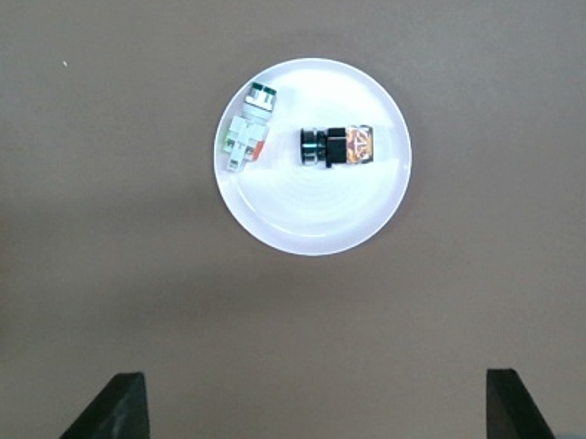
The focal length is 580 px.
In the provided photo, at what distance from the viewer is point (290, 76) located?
53.7 cm

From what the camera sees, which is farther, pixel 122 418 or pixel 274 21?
pixel 274 21

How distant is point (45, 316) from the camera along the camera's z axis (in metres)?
0.60

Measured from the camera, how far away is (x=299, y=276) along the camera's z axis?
0.57 meters

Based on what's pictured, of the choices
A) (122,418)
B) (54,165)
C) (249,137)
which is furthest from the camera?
(54,165)

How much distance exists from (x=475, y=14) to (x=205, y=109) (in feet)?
0.89

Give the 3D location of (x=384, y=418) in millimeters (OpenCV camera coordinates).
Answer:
(93, 201, 592)

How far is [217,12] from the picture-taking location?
1.764 ft

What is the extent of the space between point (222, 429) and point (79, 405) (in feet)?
0.47

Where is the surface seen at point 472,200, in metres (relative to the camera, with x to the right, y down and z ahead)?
(0.175, -0.019, 0.547)

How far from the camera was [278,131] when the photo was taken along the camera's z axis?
0.55m

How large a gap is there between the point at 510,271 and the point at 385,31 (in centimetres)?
26.4

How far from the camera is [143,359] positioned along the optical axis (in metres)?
0.60

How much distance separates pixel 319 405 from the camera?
0.59 m

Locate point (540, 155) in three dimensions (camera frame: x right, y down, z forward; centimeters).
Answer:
(24.0, -6.2, 53.4)

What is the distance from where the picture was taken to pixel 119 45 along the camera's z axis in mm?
551

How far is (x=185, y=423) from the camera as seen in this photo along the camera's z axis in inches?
23.99

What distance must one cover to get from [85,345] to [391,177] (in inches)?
13.60

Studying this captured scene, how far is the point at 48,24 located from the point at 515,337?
54.4cm

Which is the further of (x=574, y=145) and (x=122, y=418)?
(x=574, y=145)

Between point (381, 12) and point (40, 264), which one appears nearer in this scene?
point (381, 12)

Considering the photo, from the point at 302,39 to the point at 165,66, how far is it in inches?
5.20

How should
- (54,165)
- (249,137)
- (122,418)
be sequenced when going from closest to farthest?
(122,418) < (249,137) < (54,165)
